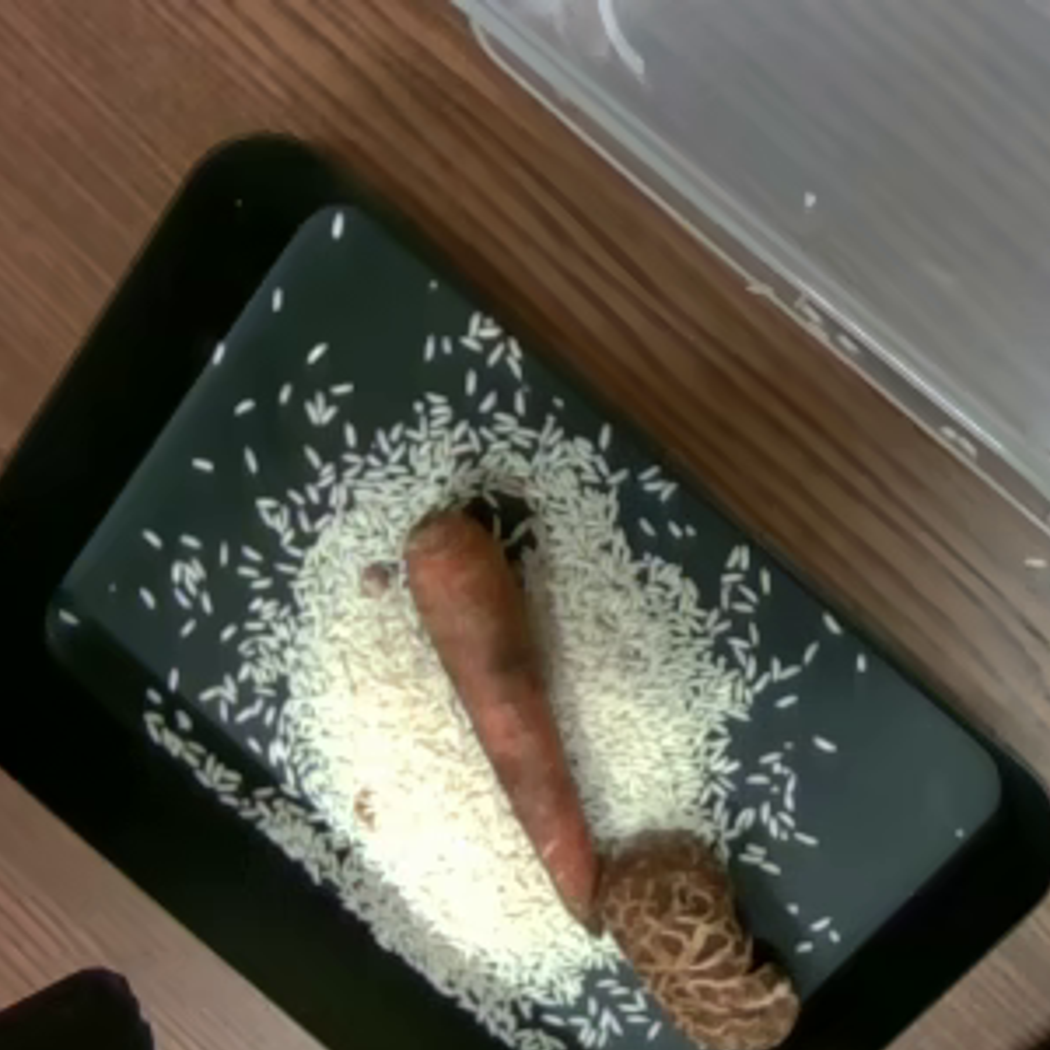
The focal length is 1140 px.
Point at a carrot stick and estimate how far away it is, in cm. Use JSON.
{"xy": [467, 596], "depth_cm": 29.7}
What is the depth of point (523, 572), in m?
0.316
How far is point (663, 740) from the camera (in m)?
0.319
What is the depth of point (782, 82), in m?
0.281
